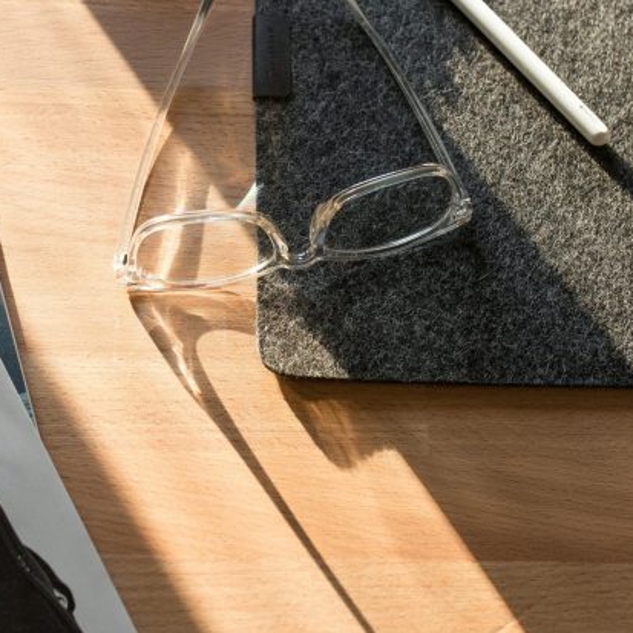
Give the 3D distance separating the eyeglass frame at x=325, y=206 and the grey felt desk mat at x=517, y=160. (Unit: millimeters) About 86 millimeters apart.
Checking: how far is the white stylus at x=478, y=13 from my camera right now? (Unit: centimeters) It's roughly 68.5 centimeters from the lens.
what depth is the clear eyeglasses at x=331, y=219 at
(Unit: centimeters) About 65.7 centimeters from the camera.
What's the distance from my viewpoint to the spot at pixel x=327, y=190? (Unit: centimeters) The spot at pixel x=327, y=190 sits about 66.6 centimeters away.
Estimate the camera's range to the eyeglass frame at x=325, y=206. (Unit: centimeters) It's 65.4 centimeters away.
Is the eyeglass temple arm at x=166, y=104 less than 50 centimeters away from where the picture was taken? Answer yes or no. No.
